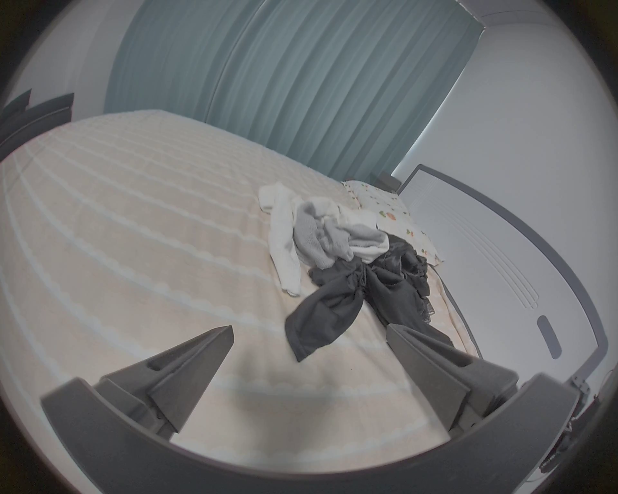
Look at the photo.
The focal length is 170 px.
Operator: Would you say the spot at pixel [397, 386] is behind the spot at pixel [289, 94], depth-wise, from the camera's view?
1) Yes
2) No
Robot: 2
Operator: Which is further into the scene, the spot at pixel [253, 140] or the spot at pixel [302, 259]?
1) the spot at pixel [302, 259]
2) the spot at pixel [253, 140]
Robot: 2
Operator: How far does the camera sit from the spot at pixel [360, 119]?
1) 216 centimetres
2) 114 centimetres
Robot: 2
